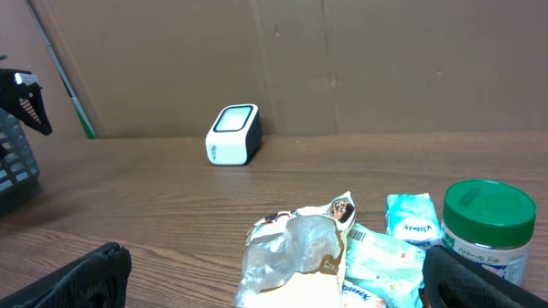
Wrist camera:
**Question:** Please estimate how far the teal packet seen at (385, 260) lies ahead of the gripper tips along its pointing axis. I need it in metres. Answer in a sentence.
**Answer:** Ignoring sideways offset, the teal packet seen at (385, 260) is ahead of the fingertips along the approach axis by 0.146 m.

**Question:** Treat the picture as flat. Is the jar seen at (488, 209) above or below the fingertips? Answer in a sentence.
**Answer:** The jar seen at (488, 209) appears above the fingertips in the picture.

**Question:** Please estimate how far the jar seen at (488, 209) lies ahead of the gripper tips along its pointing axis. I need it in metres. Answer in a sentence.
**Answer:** Ignoring sideways offset, the jar seen at (488, 209) is ahead of the fingertips along the approach axis by 0.130 m.

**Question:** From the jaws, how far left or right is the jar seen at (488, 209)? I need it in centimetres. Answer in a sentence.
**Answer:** The lateral move that lines the hand up with the jar seen at (488, 209) is 17.0 cm to the right.

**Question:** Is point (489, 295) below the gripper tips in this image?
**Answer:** Yes.

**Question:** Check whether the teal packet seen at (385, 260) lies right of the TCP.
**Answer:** yes

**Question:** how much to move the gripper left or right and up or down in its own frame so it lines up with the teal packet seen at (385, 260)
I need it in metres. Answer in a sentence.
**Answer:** The gripper should go 0.100 m to the right and 0.147 m down.

